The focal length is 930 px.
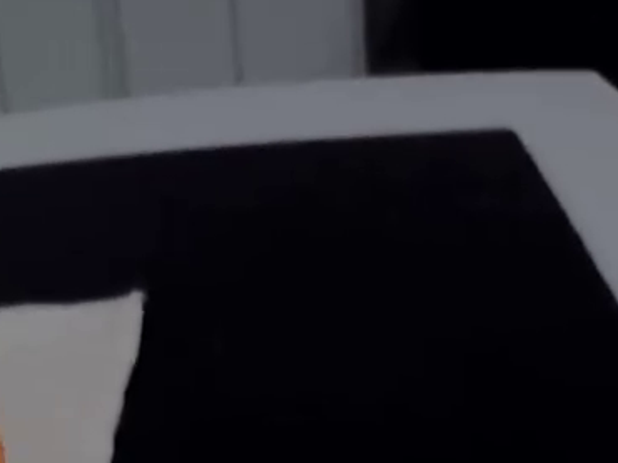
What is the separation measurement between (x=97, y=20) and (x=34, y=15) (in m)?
0.273

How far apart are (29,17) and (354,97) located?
9.054 feet

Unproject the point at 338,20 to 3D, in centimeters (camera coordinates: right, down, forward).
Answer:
(10.7, -79.8, 341.0)

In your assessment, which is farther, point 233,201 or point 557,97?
point 557,97

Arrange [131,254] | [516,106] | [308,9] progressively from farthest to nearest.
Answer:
[308,9] → [516,106] → [131,254]

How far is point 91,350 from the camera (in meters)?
0.550

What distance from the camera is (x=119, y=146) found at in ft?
3.077

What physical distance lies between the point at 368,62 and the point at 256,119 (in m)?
3.031

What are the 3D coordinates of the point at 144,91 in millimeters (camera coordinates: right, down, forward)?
(-645, -557, 3543)

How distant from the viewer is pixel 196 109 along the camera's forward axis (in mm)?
1039

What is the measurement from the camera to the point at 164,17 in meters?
3.427

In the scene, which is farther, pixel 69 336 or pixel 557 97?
pixel 557 97

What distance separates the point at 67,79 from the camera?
11.586 ft

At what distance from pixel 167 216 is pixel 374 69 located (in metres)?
3.343

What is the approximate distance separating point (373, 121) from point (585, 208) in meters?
0.297

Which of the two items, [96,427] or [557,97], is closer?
[96,427]

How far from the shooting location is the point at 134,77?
138.59 inches

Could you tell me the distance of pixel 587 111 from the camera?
0.982m

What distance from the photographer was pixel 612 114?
0.970m

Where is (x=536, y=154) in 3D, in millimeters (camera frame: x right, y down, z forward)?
(215, -75, 852)

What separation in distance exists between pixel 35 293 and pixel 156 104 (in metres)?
0.487

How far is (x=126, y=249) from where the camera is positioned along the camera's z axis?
68.4cm

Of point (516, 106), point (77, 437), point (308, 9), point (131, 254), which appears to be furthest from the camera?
point (308, 9)
